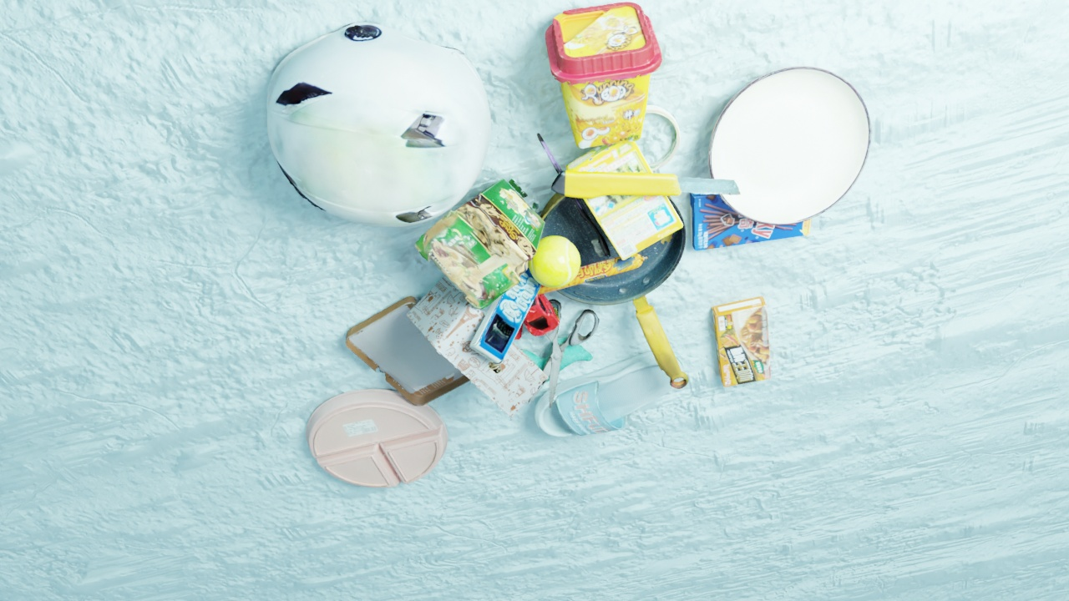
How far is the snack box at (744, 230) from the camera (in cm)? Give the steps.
Edge pixels: (692, 227), (810, 221)
True size across the view ≈ 15.5 cm
Apparent size = √((810 − 692)² + (227 − 221)²) = 118 px
Focal length ≈ 770 px
Depth = focal length × true size ÷ apparent size = 770 × 15.5 ÷ 118 = 101.1 cm
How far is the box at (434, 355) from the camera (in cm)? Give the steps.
Edge pixels: (391, 305), (511, 415)
True size across the view ≈ 23.1 cm
Apparent size = √((511 − 391)² + (415 − 305)²) = 163 px
Depth = focal length × true size ÷ apparent size = 770 × 23.1 ÷ 163 = 109.1 cm
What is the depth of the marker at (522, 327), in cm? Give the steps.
Edge pixels: (526, 270), (520, 339)
True size across the view ≈ 9.8 cm
Apparent size = √((526 − 520)² + (339 − 270)²) = 69 px
Depth = focal length × true size ÷ apparent size = 770 × 9.8 ÷ 69 = 109.4 cm
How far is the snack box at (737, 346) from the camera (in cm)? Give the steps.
Edge pixels: (738, 301), (747, 382)
True size across the view ≈ 12.3 cm
Apparent size = √((747 − 738)² + (382 − 301)²) = 81 px
Depth = focal length × true size ÷ apparent size = 770 × 12.3 ÷ 81 = 116.9 cm
